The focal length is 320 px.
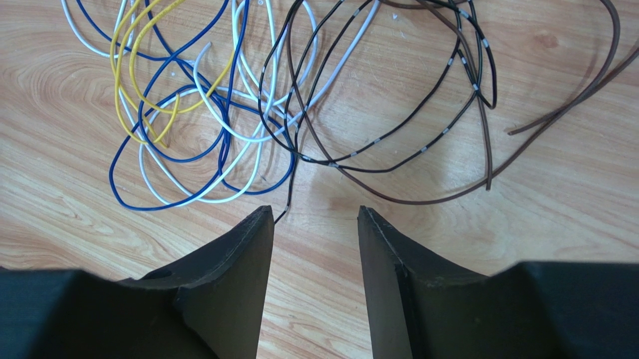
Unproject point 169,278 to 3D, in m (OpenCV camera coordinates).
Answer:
(-0.031, 0.021, 0.068)

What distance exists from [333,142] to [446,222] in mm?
70

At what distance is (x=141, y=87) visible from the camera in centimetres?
19.8

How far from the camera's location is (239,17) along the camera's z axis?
170 mm

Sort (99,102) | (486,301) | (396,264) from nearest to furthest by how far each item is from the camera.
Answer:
(486,301) < (396,264) < (99,102)

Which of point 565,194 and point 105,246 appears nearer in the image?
point 565,194

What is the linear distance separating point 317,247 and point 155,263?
0.122 metres

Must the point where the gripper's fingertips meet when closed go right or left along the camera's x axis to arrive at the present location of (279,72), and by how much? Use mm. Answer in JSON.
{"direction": "left", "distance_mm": 18}

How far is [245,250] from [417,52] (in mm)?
117

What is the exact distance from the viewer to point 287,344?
20.5cm

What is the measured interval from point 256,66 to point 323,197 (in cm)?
7.9

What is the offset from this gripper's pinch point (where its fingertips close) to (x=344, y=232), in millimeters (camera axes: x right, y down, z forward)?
(17, 12, 28)

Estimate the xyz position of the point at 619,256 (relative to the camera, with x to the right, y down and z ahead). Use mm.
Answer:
(135, 34, 141)

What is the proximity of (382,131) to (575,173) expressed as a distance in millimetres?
86

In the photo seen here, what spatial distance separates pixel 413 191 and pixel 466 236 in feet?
0.111

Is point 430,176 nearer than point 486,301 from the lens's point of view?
No

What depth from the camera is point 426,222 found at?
0.163m

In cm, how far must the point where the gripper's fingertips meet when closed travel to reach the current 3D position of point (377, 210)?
3.9

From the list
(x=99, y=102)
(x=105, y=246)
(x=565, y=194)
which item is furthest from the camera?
(x=105, y=246)

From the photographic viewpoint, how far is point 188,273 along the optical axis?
0.073m

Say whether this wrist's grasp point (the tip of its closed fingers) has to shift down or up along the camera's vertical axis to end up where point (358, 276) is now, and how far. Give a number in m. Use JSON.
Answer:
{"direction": "down", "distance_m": 0.038}

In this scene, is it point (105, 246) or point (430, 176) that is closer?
point (430, 176)

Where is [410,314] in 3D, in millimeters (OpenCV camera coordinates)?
(19, 27, 64)

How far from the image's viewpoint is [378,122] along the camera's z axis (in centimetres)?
16.0

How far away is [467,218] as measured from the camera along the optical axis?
0.516 feet

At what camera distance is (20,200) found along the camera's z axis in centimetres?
25.3

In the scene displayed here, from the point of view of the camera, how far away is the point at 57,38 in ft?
0.686
